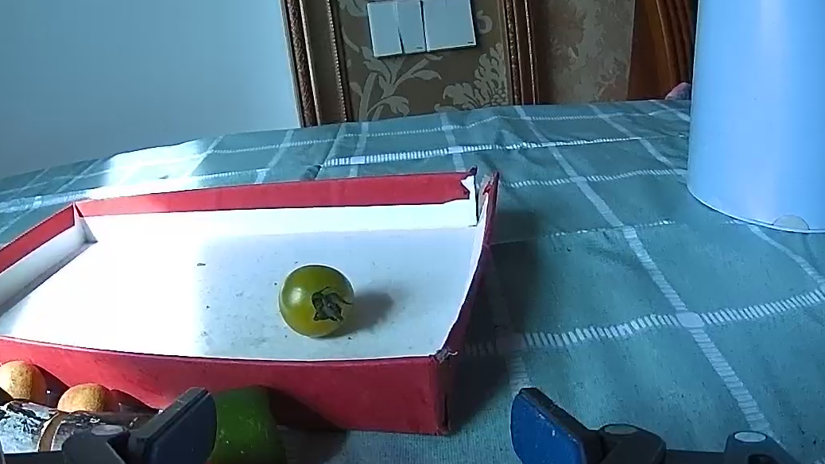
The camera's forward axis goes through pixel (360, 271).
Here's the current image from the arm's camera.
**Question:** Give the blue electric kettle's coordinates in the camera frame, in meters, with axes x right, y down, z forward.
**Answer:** (0.266, -0.084, 0.292)

